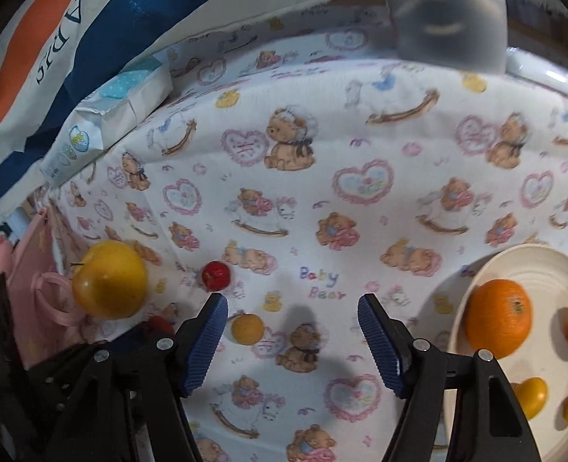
the spot at pixel column 451, row 280 vs the spot at pixel column 166, row 237 farther: the spot at pixel column 166, row 237
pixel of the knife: not found
straight-line distance the spot at pixel column 415, row 236 to the spot at pixel column 436, row 60: 12 centimetres
the cherry at pixel column 215, row 276 depth from viewpoint: 19 centimetres
